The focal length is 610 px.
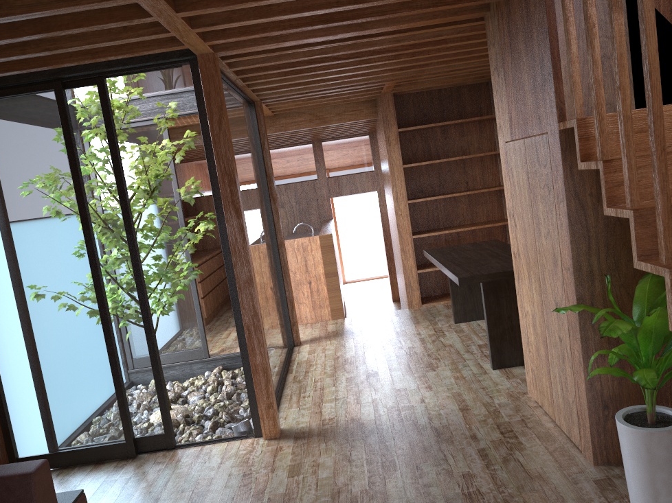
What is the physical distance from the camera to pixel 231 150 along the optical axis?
3509 mm

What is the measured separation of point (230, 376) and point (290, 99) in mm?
2614

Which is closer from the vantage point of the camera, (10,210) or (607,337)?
(607,337)

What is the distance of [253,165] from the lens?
4988mm

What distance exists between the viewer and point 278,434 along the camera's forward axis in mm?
3701

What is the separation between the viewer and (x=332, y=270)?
6556 mm

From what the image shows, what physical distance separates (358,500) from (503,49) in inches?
95.5

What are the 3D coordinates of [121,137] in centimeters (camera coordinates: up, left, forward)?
(84, 157, 449)

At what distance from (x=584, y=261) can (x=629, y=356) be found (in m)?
0.47

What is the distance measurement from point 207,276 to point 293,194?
1944mm

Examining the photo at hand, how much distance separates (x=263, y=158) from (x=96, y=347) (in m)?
2.47

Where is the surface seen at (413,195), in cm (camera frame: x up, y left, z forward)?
(62, -87, 683)

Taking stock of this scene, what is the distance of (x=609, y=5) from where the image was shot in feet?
6.88

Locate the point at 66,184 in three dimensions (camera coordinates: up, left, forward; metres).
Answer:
(0.39, 1.56, 3.56)

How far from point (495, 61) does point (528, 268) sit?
3.89 ft

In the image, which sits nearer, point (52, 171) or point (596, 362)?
point (596, 362)

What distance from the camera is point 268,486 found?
3.11m

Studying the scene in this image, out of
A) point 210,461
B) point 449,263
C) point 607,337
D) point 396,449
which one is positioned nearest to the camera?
point 607,337

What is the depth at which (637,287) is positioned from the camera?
2.55m

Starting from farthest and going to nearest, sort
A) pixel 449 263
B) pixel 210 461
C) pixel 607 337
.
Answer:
pixel 449 263 → pixel 210 461 → pixel 607 337

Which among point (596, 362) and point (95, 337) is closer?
point (596, 362)

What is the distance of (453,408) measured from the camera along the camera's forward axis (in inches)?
147

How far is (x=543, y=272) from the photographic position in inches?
123
